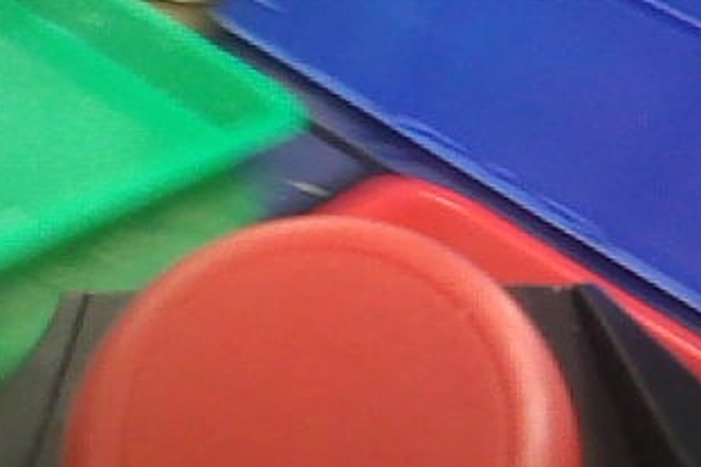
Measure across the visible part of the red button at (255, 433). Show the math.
Actual size ≈ 3.5 cm
Opposite edges: (68, 433), (576, 433)
Size in pixels = 576 − 68 = 508 px
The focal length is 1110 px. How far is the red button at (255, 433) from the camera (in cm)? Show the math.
Depth = focal length × actual size / size in pixels = 1110 × 3.5 / 508 = 7.6 cm
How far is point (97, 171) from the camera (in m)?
0.482
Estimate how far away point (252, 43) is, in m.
0.664
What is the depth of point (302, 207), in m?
0.522
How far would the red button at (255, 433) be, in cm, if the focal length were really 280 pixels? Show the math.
Depth = focal length × actual size / size in pixels = 280 × 3.5 / 508 = 1.9 cm
